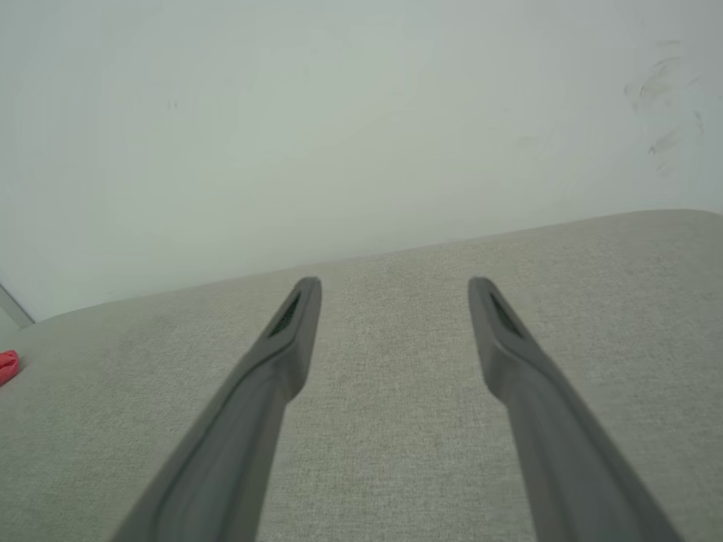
The distance from the camera to the surface at 404,27 exceeds that to the surface at 294,454 by 25 cm.
The distance from the camera to the surface at 337,247 exceeds that to the surface at 226,65 by 13 cm.
The distance from the camera to the surface at 385,208 exceeds that to the surface at 683,311 by 38 cm.
